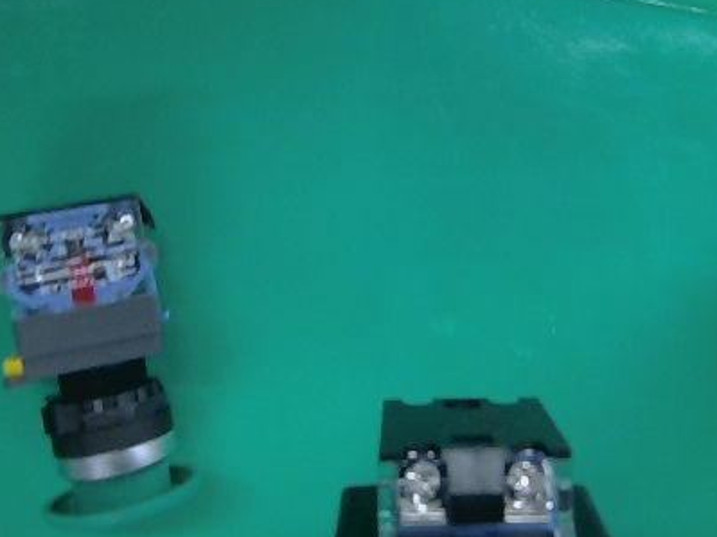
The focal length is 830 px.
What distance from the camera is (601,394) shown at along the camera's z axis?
0.270 meters

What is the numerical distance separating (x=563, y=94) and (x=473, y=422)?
14.7 centimetres

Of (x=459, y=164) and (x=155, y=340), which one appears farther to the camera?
(x=459, y=164)

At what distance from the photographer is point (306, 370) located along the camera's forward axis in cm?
24.8

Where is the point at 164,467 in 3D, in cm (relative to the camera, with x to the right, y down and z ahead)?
(-4.9, 5.1, 21.7)

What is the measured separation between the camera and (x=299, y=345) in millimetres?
247

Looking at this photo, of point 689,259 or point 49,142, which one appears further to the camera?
point 689,259

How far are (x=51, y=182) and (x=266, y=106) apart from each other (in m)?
0.062

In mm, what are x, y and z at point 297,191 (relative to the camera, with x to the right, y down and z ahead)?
(-18, -23, 243)

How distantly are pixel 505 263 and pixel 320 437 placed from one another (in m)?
0.078

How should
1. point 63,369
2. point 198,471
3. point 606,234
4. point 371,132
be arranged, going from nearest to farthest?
point 63,369
point 198,471
point 371,132
point 606,234

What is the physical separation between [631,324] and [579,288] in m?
0.023

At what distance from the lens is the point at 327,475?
252mm

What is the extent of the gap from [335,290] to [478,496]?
0.421 ft

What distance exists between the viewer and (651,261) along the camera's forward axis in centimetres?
27.1

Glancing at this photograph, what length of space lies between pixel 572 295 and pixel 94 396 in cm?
14.6

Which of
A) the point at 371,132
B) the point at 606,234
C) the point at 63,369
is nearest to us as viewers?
the point at 63,369

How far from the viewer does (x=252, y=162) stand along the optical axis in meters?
0.239

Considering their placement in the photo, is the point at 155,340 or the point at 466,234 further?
the point at 466,234

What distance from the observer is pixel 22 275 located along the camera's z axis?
7.97 inches

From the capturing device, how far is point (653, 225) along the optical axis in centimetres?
27.0

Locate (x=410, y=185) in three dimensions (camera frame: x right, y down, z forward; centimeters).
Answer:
(1.6, -2.5, 25.0)

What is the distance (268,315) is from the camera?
244 mm
